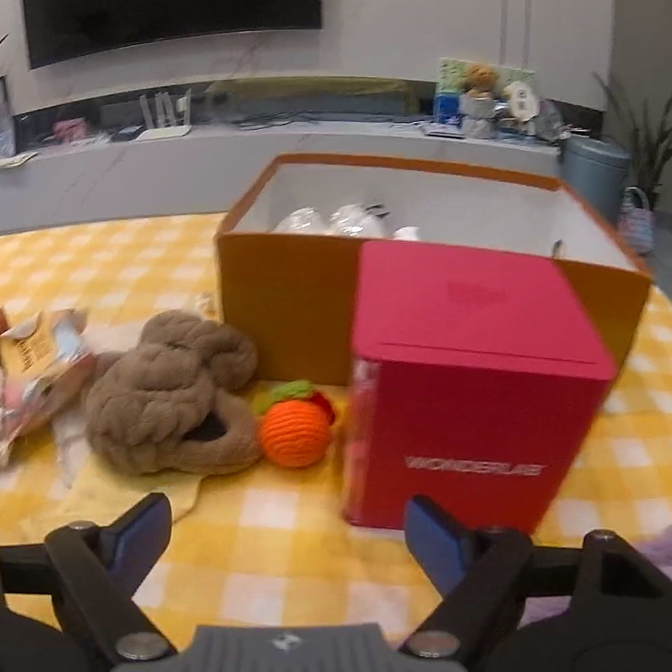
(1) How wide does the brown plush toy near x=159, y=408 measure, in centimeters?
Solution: 8.7 centimeters
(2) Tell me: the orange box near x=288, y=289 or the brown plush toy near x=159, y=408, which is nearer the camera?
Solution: The brown plush toy
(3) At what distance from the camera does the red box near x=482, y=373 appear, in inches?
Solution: 6.7 inches
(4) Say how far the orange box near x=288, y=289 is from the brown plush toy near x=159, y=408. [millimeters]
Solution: 104 millimeters
